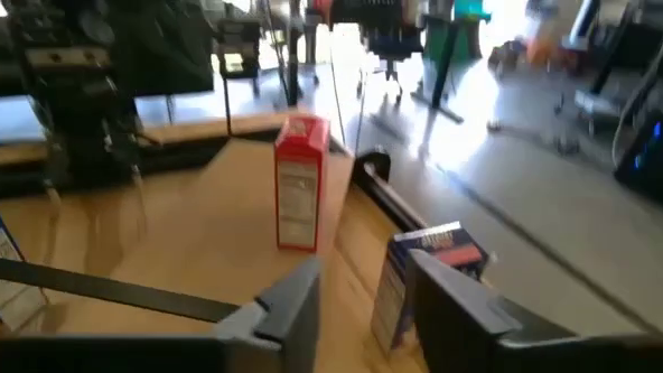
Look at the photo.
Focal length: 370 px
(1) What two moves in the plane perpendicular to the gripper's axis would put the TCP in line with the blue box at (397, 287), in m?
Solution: It's 0.042 metres right and 0.112 metres down.
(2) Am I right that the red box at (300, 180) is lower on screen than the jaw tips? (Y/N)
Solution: N.
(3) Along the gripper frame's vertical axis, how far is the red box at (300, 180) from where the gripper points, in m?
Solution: It's 0.042 metres down in the gripper's frame.
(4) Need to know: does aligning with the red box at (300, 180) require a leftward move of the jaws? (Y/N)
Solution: Y.
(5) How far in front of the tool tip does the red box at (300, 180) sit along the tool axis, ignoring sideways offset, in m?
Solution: Roughly 0.219 metres ahead of the tips.
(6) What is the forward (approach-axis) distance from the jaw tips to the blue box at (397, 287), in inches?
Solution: 6.1 inches ahead.
